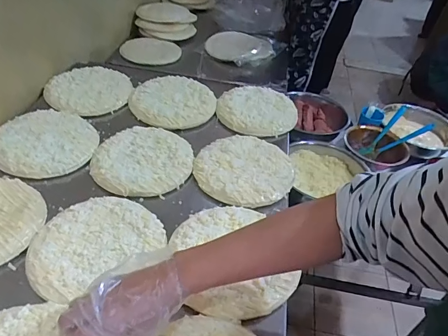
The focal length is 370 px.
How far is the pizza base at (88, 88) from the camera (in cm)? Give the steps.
Endpoints: (43, 88), (133, 88)
Actual span ~ 22.2 cm
Span in the image = 133 - 43 = 90 px
Distance = focal length * actual span / span in the image = 370 * 22.2 / 90 = 91.3 cm
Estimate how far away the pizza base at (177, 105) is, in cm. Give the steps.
Endpoints: (128, 102), (217, 102)
Actual span ~ 22.0 cm
Span in the image = 217 - 128 = 89 px
Distance = focal length * actual span / span in the image = 370 * 22.0 / 89 = 91.5 cm
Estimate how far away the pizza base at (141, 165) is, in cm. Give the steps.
Endpoints: (90, 161), (193, 161)
Actual span ~ 20.7 cm
Span in the image = 193 - 90 = 103 px
Distance = focal length * actual span / span in the image = 370 * 20.7 / 103 = 74.4 cm
